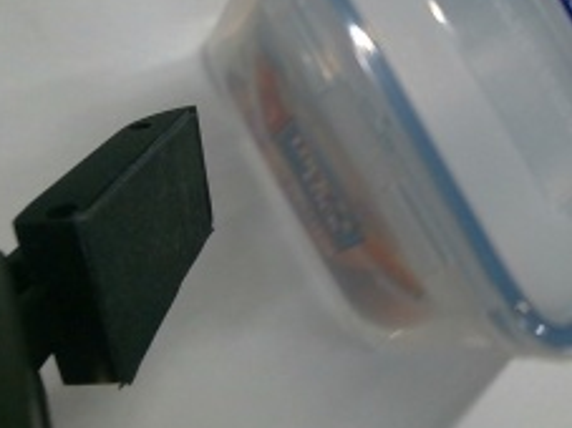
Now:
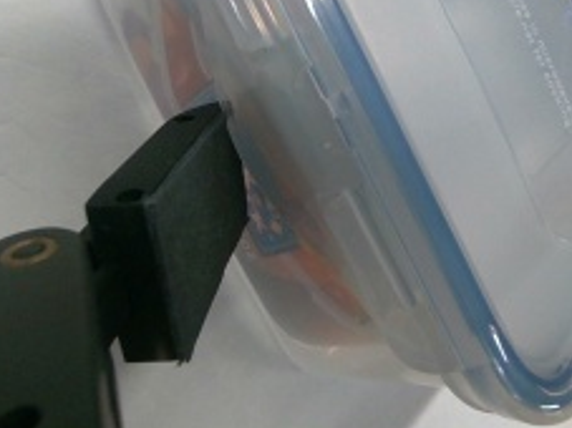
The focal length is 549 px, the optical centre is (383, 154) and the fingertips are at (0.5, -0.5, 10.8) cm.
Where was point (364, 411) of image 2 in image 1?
[430, 388]
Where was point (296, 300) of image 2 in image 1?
[365, 286]
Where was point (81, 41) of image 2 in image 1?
[196, 97]
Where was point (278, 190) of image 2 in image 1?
[347, 194]
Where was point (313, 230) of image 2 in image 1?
[374, 221]
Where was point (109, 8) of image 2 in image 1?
[216, 70]
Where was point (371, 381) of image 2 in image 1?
[435, 363]
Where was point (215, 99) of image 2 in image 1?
[296, 130]
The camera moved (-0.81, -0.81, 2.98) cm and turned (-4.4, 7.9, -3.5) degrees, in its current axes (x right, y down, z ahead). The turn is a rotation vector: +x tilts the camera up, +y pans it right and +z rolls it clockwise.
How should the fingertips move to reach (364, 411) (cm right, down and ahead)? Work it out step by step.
Same point in image 1: (430, 388)
Lens distortion: small
Corrected for the turn = (430, 388) rotated by (4.4, -7.9, 3.5) degrees = (341, 340)
Shift in y = 340 - 411 = -71 px
Pixels from centre = 340 - 154 = 186 px
Depth = (focal length · move down - pixels from centre · move ahead) / shift = (549 · (-0.81) - 186 · 2.98) / (-71) = (-444.69 - 554.28) / (-71) = -998.97 / (-71) = 14.1 cm
Right of the camera = (x - centre x) · depth / focal length = (364 - 383) · 14.1 / 549 = -0.5 cm
Down from the camera = (y - centre y) · depth / focal length = (411 - 154) · 14.1 / 549 = 6.6 cm
Offset = (right, down, depth) - fingertips = (-0.5, 6.6, 14.1) - (0.5, -0.5, 10.8) = (-1.0, 7.1, 3.3) cm
Between the fingers? no
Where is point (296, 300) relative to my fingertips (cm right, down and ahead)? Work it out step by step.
Same point in image 1: (365, 286)
Lens distortion: small
Corrected for the turn = (365, 286) rotated by (4.4, -7.9, 3.5) degrees = (282, 240)
Shift in y = 240 - 300 = -60 px
Pixels from centre = 240 - 154 = 86 px
Depth = (focal length · move down - pixels from centre · move ahead) / shift = (549 · (-0.81) - 86 · 2.98) / (-60) = (-444.69 - 256.28) / (-60) = -700.97 / (-60) = 11.7 cm
Right of the camera = (x - centre x) · depth / focal length = (296 - 383) · 11.7 / 549 = -1.9 cm
Down from the camera = (y - centre y) · depth / focal length = (300 - 154) · 11.7 / 549 = 3.1 cm
Offset = (right, down, depth) - fingertips = (-1.9, 3.1, 11.7) - (0.5, -0.5, 10.8) = (-2.4, 3.6, 0.9) cm
Between the fingers? no
